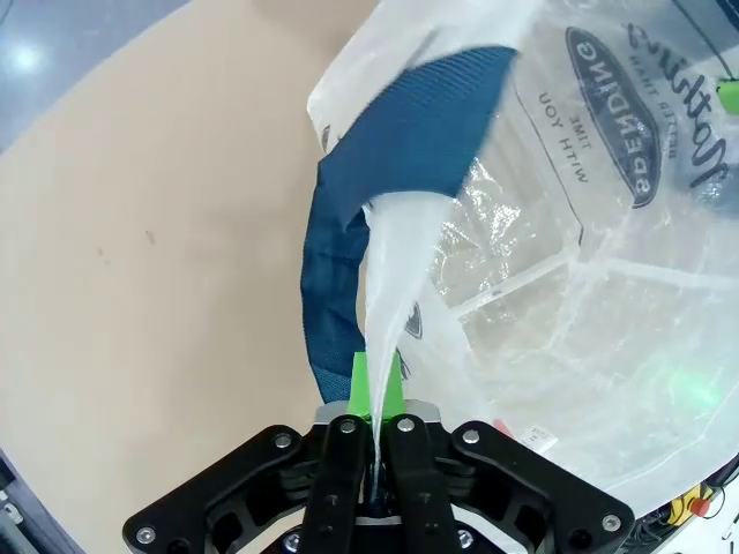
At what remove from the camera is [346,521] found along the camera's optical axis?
0.246 ft

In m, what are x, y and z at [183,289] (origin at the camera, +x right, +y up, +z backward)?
(-0.172, -0.006, -0.359)

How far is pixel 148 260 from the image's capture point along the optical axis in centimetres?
35.2

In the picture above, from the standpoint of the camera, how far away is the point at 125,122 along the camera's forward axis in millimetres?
332

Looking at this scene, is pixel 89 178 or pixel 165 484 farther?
pixel 165 484

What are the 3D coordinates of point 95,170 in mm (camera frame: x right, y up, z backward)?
(-266, 109, -334)

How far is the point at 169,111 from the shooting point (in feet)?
1.100

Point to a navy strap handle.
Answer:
[393,150]

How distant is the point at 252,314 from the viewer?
1.208 ft

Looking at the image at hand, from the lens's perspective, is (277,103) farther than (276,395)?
No

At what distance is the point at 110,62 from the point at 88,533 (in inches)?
22.12

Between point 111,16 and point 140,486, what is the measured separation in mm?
512

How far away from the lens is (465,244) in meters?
0.358

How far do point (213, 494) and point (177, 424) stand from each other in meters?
0.346

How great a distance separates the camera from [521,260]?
0.355 meters

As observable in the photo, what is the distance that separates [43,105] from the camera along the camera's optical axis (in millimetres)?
316

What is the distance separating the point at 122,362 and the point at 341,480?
366mm
